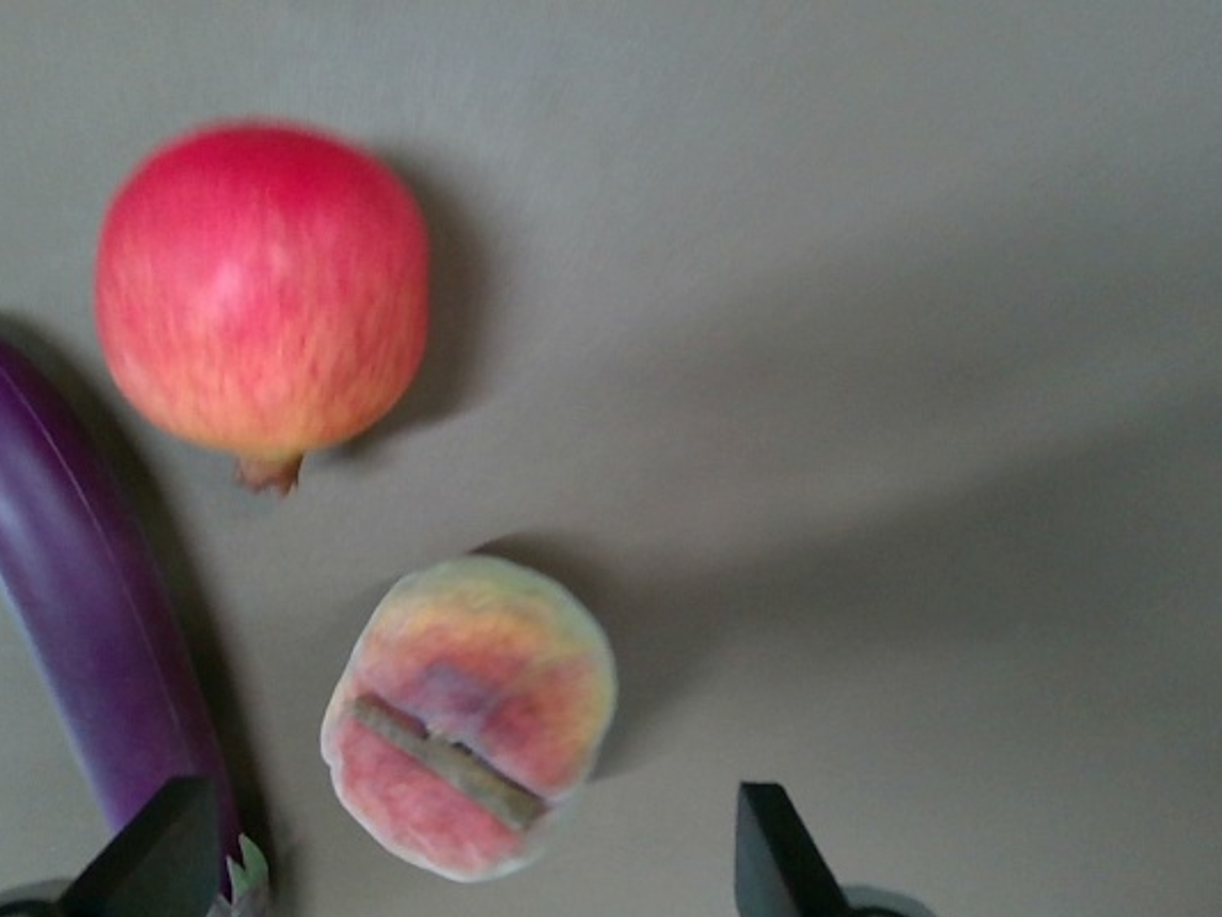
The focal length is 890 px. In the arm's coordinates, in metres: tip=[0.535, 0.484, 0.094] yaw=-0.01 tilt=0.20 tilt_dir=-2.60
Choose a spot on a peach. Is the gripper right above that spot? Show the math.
Peach: at (468, 718)
Going straight down, the gripper lands at: (519, 711)
Gap right in the picture ≈ -0.013 m
Gap up in the picture ≈ -0.004 m
Picture right, in the arm's axes = (cos(yaw), sin(yaw)) = (cos(-0.01), sin(-0.01)) = (1.000, -0.010)
Picture up, in the arm's axes = (-sin(yaw), cos(yaw)) = (0.010, 1.000)
Move = gap right × picture right + gap up × picture up = -0.013 × (1.000, -0.010) + (-0.004) × (0.010, 1.000) = (-0.013, -0.004) m
Goal = tip + move = (0.535, 0.484) + (-0.013, -0.004) = (0.522, 0.480) m
Distance to move = √((-0.013)² + (-0.004)²) = 0.014 m
Lined up (within 0.02 m)? 0.014 < 0.02, so yes
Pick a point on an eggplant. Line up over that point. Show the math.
Eggplant: at (69, 571)
Going straight down, the gripper lands at: (519, 711)
Gap right in the picture ≈ -0.127 m
Gap up in the picture ≈ 0.020 m
Picture right, in the arm's axes = (cos(yaw), sin(yaw)) = (cos(-0.01), sin(-0.01)) = (1.000, -0.010)
Picture up, in the arm's axes = (-sin(yaw), cos(yaw)) = (0.010, 1.000)
Move = gap right × picture right + gap up × picture up = -0.127 × (1.000, -0.010) + 0.020 × (0.010, 1.000) = (-0.127, 0.021) m
Goal = tip + move = (0.535, 0.484) + (-0.127, 0.021) = (0.408, 0.505) m
Distance to move = √((-0.127)² + 0.021²) = 0.129 m
Lined up before the move (within 0.02 m)? 0.129 ≥ 0.02, so no
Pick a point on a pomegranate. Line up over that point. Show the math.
Pomegranate: at (262, 296)
Going straight down, the gripper lands at: (519, 711)
Gap right in the picture ≈ -0.050 m
Gap up in the picture ≈ 0.092 m
Picture right, in the arm's axes = (cos(yaw), sin(yaw)) = (cos(-0.01), sin(-0.01)) = (1.000, -0.010)
Picture up, in the arm's axes = (-sin(yaw), cos(yaw)) = (0.010, 1.000)
Move = gap right × picture right + gap up × picture up = -0.050 × (1.000, -0.010) + 0.092 × (0.010, 1.000) = (-0.049, 0.092) m
Goal = tip + move = (0.535, 0.484) + (-0.049, 0.092) = (0.486, 0.576) m
Distance to move = √((-0.049)² + 0.092²) = 0.104 m
Lined up before the move (within 0.02 m)? 0.104 ≥ 0.02, so no
